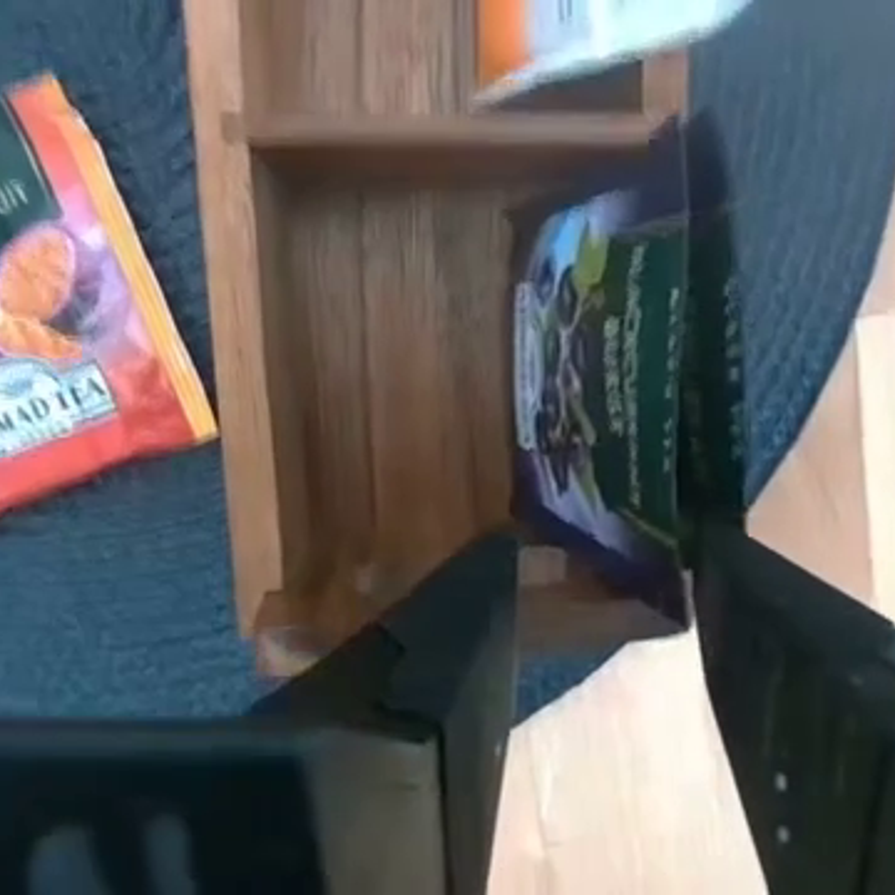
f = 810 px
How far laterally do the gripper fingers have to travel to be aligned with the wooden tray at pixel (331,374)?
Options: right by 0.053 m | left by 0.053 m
left by 0.053 m
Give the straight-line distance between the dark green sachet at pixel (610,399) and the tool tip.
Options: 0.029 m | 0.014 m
0.029 m
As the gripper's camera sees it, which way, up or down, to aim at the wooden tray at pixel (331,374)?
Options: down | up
up
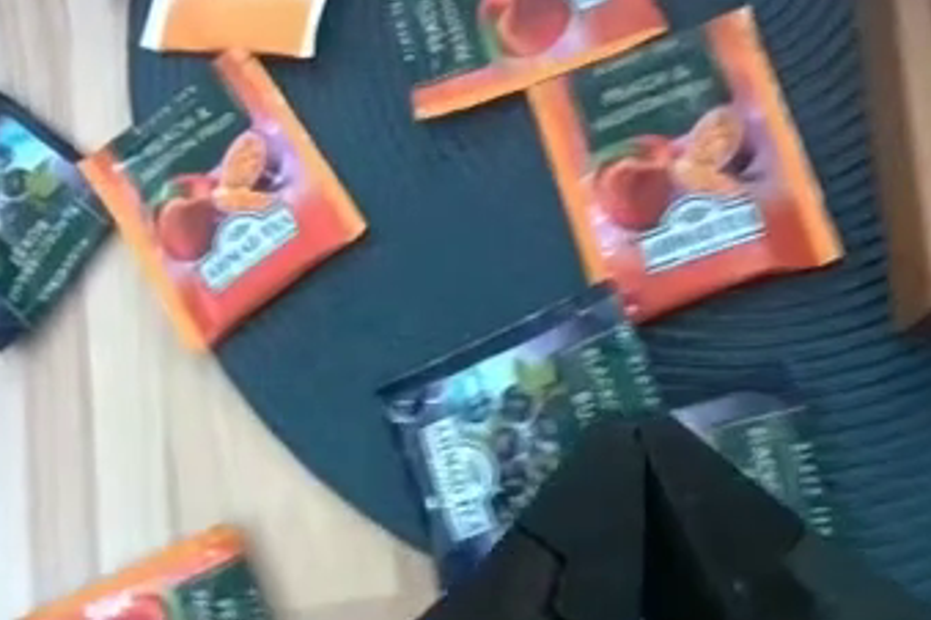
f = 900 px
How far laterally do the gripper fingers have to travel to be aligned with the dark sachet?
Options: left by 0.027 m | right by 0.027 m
left by 0.027 m
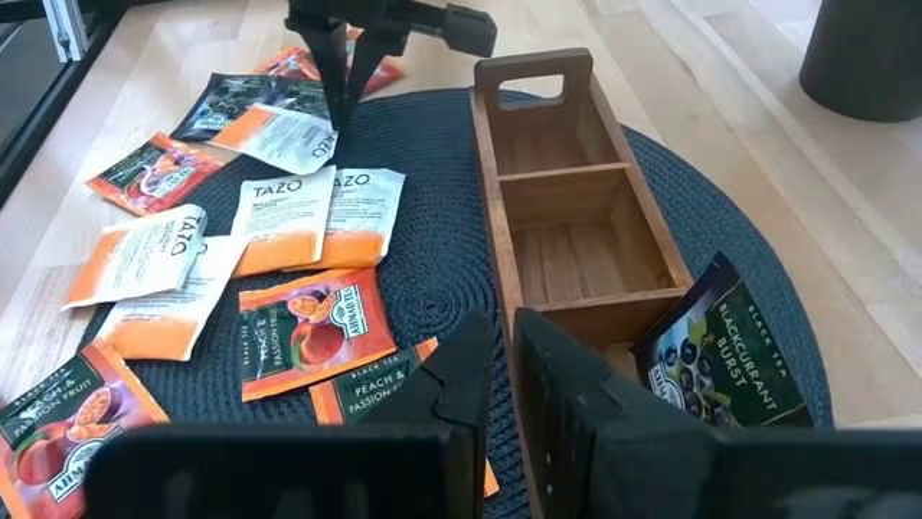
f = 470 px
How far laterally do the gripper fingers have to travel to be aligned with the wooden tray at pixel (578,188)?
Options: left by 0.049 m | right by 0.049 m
right by 0.049 m
